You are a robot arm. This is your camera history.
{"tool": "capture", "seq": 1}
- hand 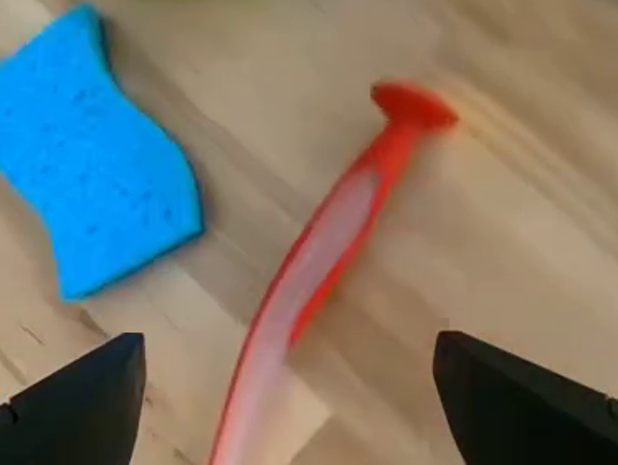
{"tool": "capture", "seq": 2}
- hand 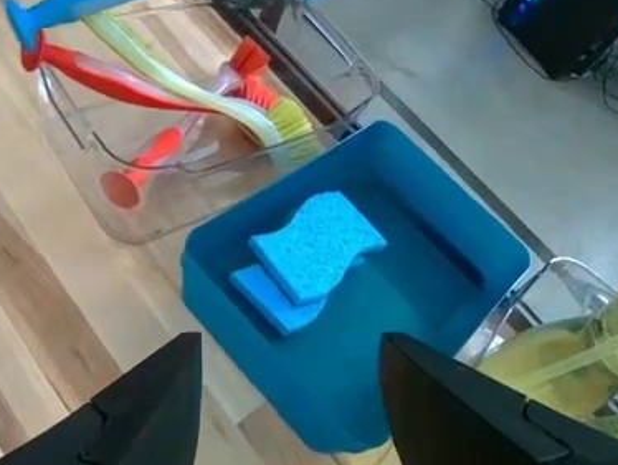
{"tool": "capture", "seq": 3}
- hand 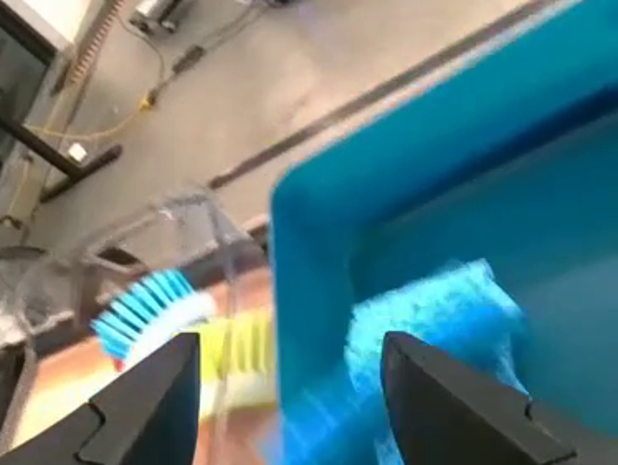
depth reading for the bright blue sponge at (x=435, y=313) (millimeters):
221
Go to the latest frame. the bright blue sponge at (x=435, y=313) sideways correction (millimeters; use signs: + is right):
+66
